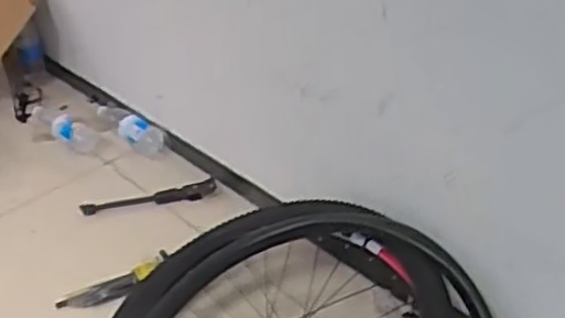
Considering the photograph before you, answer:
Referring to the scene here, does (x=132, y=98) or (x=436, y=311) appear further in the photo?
(x=132, y=98)

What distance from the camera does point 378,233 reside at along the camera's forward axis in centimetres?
112.2

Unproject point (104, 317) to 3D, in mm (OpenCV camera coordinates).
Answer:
(-299, 266, 1257)

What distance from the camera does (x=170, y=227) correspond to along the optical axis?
1423 millimetres

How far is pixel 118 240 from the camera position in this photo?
1.441m

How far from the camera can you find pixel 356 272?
1.163 metres

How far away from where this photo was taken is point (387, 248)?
1.125 m

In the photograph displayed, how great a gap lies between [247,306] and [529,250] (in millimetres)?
454

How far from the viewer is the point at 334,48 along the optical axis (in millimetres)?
1132

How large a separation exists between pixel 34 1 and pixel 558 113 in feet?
4.433

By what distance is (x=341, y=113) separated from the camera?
1.211 metres

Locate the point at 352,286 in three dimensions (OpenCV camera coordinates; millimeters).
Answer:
(106, 193, 1152)

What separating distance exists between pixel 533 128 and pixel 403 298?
38.6cm

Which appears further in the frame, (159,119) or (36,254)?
(159,119)

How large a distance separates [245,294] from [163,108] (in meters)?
0.533

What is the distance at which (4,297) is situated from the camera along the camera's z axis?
1349 mm

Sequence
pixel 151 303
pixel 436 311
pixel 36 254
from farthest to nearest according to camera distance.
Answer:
pixel 36 254, pixel 151 303, pixel 436 311

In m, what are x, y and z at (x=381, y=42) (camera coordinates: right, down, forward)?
(0.136, -0.160, 1.043)

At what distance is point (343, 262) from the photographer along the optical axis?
1.176m

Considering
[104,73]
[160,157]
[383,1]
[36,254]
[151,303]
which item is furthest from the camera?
[104,73]

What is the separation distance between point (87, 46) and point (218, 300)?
0.807 metres

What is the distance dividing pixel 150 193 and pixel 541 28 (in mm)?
891

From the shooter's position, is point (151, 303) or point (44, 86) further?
point (44, 86)
